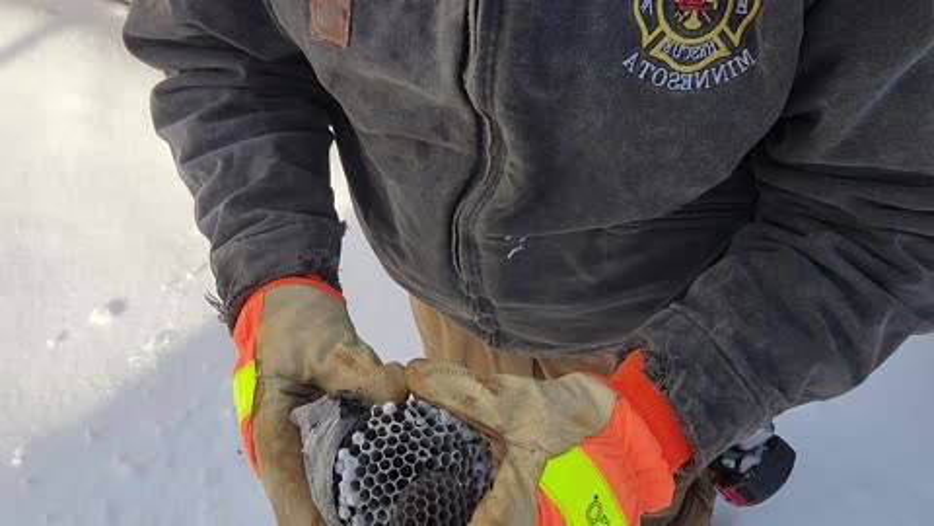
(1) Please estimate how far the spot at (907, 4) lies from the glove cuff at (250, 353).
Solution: 47.3 cm
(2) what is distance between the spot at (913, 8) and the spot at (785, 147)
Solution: 12.8 cm
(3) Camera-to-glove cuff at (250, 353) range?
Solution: 105.6 cm
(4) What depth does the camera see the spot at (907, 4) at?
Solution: 85.4 cm
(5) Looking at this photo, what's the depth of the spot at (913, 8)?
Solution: 85.5 cm
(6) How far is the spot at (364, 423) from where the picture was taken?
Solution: 93.5 cm
